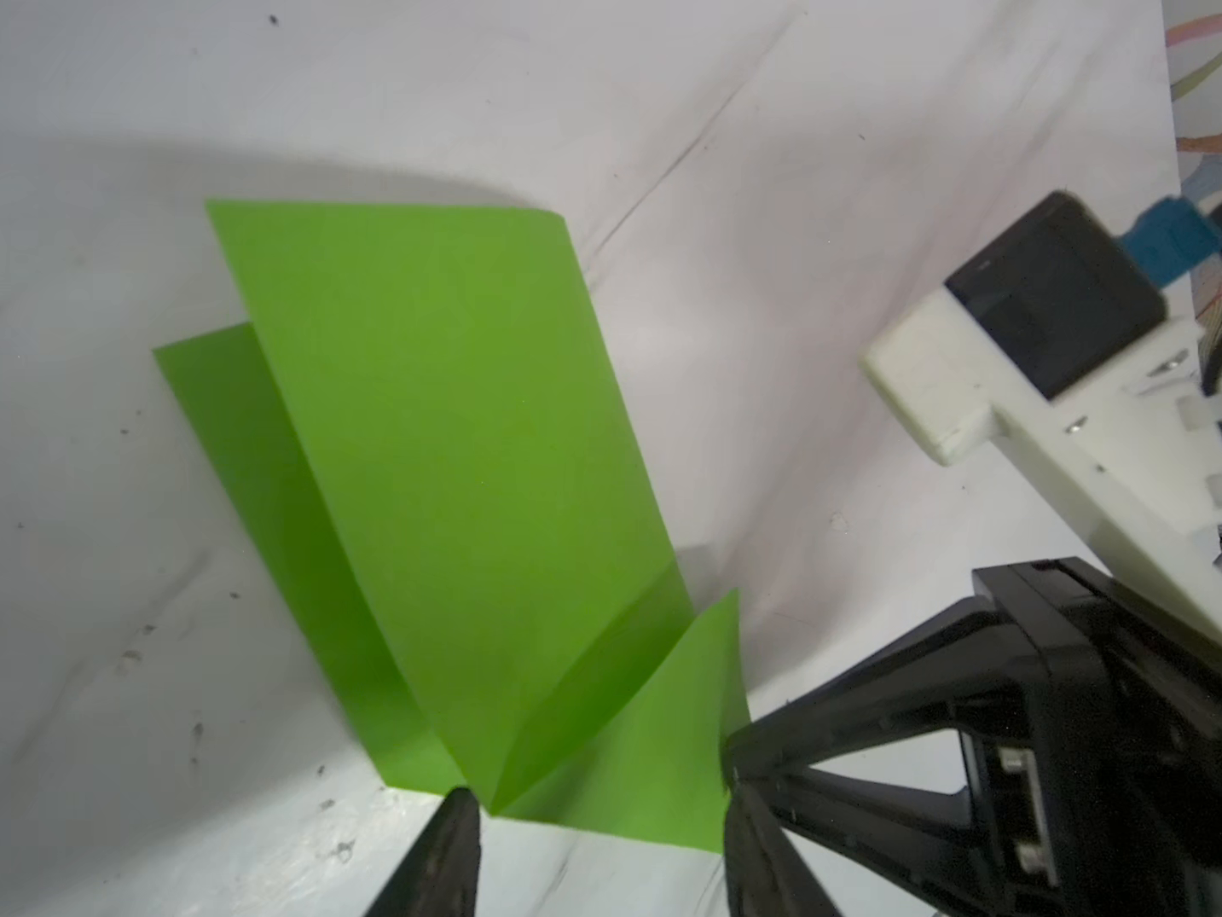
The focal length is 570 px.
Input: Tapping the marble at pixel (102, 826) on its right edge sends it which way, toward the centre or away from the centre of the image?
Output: away from the centre
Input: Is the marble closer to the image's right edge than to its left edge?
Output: no
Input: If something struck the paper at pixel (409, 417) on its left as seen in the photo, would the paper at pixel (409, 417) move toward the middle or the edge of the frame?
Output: the middle
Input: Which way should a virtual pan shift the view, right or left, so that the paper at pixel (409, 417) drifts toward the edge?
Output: right
